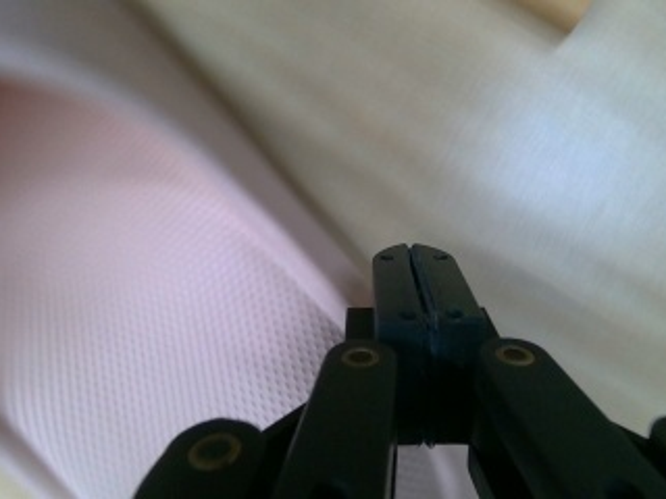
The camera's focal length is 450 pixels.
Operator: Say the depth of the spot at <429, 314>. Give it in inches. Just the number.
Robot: 3.1
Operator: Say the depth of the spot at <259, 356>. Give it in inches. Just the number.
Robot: 4.5
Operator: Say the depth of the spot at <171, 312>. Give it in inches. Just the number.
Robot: 4.7
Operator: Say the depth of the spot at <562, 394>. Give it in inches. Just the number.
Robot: 2.3
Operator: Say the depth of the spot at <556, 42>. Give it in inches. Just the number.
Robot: 5.2
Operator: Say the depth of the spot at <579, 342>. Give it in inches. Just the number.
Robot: 4.9
